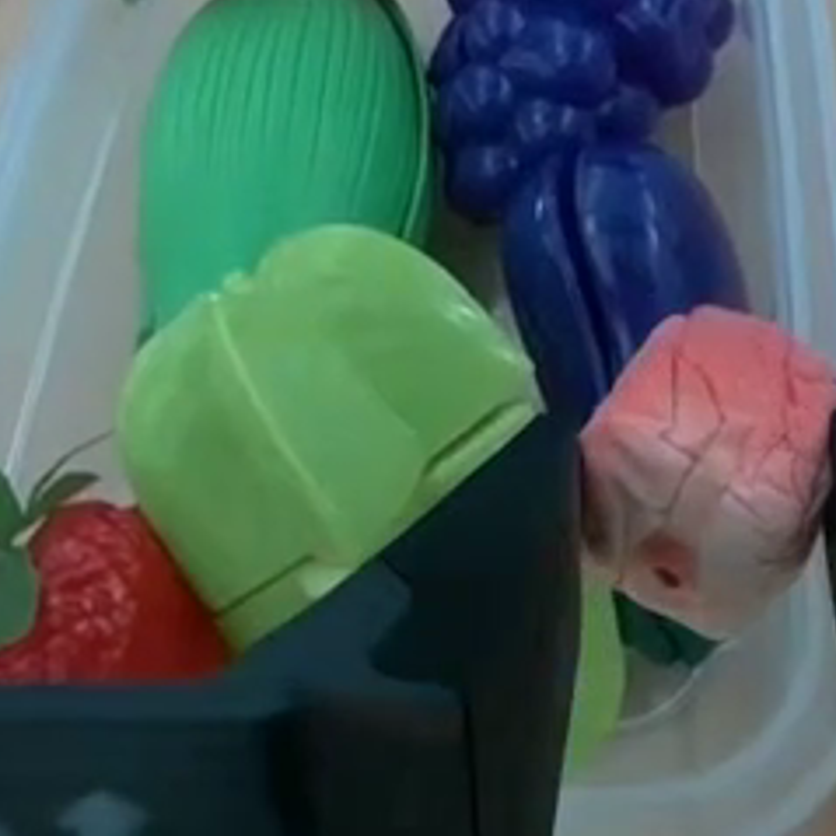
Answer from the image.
the light green pepper @ [320, 414] depth from viewpoint: 127 mm
the small pink-red fruit @ [704, 466] depth from viewpoint: 99 mm
the small pink-red fruit @ [704, 466] aperture needed: 22 mm
